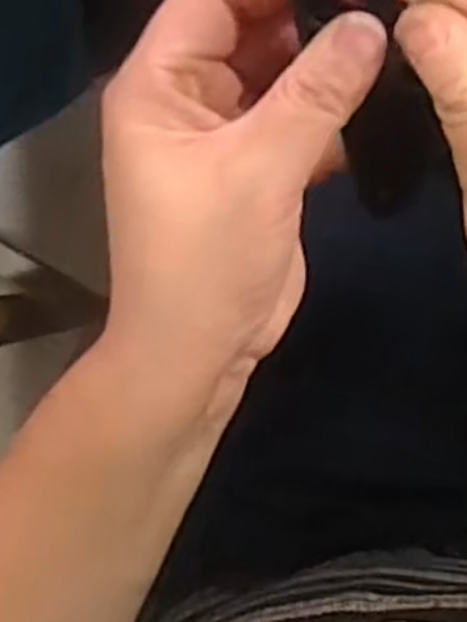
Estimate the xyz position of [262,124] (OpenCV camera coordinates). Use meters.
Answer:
(0.008, -0.051, 0.252)

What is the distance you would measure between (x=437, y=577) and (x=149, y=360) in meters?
0.104

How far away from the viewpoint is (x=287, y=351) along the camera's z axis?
46.5cm

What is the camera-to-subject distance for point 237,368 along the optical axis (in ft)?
0.932

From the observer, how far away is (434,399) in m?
0.451

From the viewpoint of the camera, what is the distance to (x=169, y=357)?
26.2 centimetres

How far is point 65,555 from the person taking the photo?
0.945 ft

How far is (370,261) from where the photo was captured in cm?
45.4

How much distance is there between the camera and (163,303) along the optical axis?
257 mm

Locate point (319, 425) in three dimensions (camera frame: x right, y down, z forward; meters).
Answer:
(0.043, 0.057, 0.463)

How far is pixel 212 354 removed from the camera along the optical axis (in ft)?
0.874

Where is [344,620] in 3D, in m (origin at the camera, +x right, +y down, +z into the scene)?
(0.029, 0.080, 0.242)

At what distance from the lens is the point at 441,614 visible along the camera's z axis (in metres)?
0.237

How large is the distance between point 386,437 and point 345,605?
0.699 feet

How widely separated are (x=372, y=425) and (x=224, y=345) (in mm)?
211

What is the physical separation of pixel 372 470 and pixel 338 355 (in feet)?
0.194

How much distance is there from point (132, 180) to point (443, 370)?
239mm
